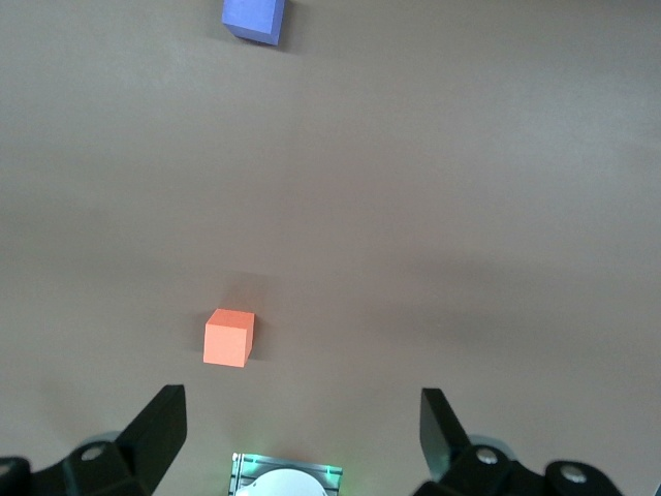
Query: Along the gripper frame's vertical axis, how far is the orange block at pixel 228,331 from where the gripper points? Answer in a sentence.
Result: The gripper's vertical error to the orange block at pixel 228,331, expressed in its own frame, is 10.5 cm down.
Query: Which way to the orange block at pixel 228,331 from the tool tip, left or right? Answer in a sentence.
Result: The orange block at pixel 228,331 lies to the gripper's left.
